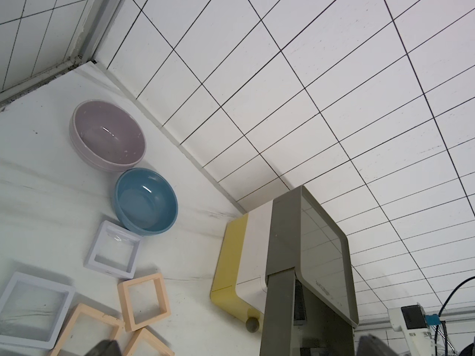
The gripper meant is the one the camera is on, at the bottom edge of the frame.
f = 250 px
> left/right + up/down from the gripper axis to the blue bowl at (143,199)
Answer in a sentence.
In gripper coordinates, pointing the fingers straight at the blue bowl at (143,199) calls for a shift of 16.4 centimeters to the left and 11.7 centimeters down.
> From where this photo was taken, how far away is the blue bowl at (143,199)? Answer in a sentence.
Measured from the camera, the blue bowl is 47.6 centimeters away.
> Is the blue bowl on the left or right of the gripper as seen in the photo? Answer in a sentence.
Compared with the jaws, the blue bowl is off to the left.
